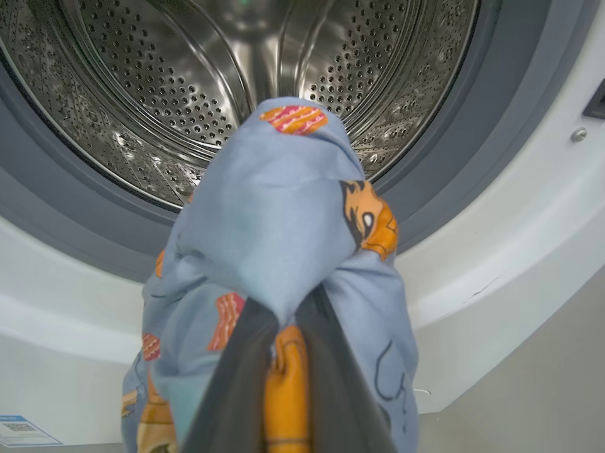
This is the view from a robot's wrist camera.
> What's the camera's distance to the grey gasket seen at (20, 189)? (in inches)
roughly 5.8 inches
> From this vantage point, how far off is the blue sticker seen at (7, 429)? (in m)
roughly 0.276 meters
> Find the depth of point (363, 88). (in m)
roughly 0.475 meters
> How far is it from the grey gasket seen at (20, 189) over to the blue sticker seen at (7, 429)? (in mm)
roughly 284 millimeters
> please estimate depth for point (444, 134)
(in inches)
roughly 7.7 inches
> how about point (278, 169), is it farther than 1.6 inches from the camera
yes
